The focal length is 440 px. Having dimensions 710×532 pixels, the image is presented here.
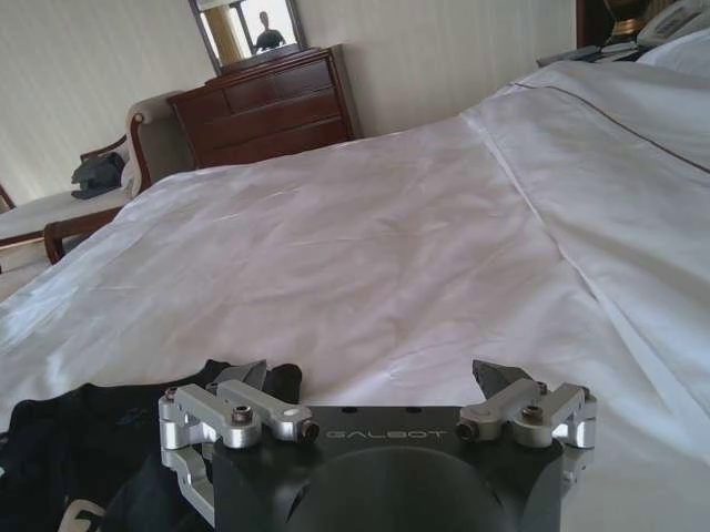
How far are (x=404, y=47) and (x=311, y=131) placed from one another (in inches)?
36.04

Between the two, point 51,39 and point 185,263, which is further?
point 51,39

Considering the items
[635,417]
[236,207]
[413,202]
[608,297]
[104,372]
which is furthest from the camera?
[236,207]

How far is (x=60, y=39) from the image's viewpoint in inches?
126.89

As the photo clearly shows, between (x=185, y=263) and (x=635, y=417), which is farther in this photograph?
(x=185, y=263)

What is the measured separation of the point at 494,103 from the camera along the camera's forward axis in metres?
1.17

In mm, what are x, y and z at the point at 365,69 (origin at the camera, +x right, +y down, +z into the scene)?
(118, -1448, 3127)

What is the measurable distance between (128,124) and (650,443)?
3.09 metres

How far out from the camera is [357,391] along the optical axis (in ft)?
1.46

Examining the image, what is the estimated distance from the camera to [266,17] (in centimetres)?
299.4

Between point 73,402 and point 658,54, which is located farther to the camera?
point 658,54

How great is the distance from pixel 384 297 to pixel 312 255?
0.615ft

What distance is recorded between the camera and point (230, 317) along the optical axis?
626 millimetres

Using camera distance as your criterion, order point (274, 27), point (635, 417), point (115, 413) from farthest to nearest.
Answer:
point (274, 27) → point (115, 413) → point (635, 417)

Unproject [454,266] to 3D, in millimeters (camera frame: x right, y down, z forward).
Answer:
(145, -4, 600)

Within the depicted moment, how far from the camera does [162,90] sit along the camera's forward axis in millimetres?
3330

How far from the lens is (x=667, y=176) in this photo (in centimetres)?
51.0

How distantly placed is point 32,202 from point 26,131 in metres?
0.60

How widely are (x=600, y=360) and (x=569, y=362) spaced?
0.03 m

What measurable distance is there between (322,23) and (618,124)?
2.81 metres

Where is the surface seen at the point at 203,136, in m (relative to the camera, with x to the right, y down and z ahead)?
(-1.007, -0.916, 2.992)

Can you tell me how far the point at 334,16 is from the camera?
297.9 cm

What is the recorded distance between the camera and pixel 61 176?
3788 mm
